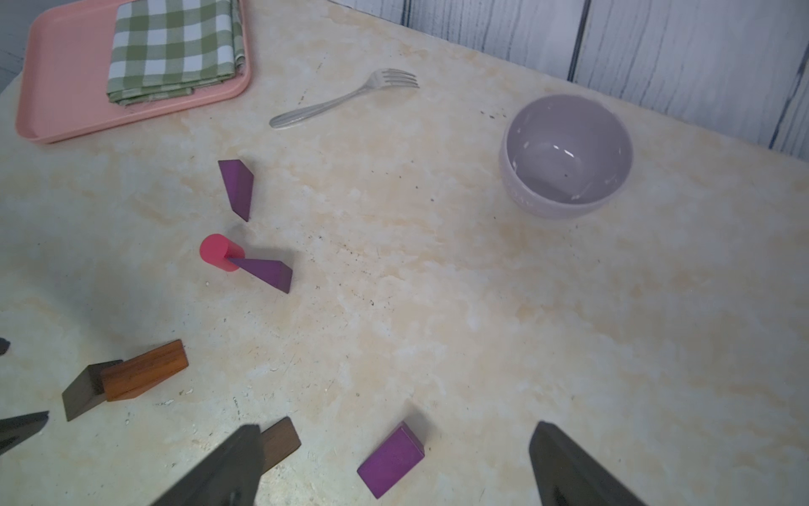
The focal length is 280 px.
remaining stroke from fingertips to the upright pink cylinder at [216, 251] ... 20 cm
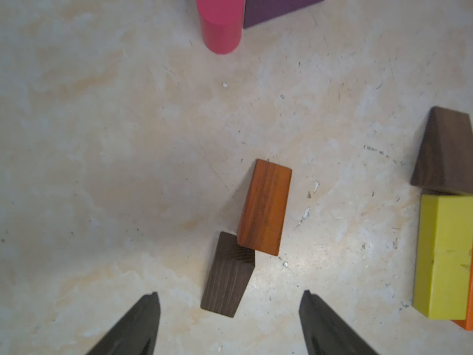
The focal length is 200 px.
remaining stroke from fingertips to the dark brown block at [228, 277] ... 4 cm
